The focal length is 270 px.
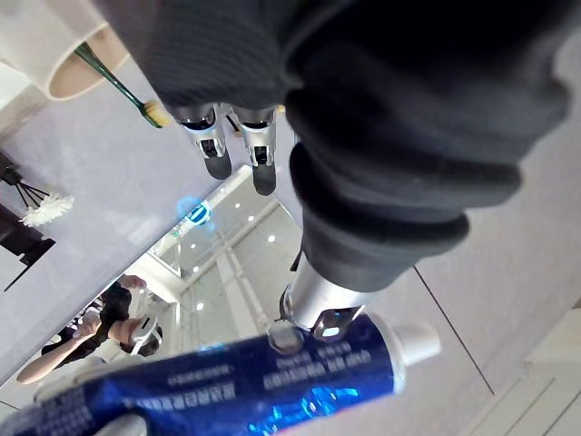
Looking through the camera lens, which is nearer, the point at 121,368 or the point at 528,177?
the point at 121,368

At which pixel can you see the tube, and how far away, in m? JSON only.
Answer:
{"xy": [271, 377], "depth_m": 0.123}

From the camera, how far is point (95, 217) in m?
0.535

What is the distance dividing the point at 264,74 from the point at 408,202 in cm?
5.6

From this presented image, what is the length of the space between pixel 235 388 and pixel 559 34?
0.146 m

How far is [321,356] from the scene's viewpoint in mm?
128

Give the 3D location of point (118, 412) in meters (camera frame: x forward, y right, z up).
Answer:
(0.111, -0.074, -0.076)

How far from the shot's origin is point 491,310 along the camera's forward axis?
2.536ft

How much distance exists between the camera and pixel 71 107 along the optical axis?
0.471 metres

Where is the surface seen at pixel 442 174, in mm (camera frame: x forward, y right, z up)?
(61, 32, 12)

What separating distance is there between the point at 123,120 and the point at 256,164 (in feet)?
1.505

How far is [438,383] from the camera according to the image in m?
0.745

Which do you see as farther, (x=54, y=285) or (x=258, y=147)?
(x=54, y=285)

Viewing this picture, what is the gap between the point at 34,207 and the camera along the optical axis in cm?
46.6

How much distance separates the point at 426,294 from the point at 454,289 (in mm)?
85

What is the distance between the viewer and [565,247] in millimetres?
852

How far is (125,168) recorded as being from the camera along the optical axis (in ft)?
1.744

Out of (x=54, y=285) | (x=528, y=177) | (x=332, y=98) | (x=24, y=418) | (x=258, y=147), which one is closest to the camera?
(x=332, y=98)
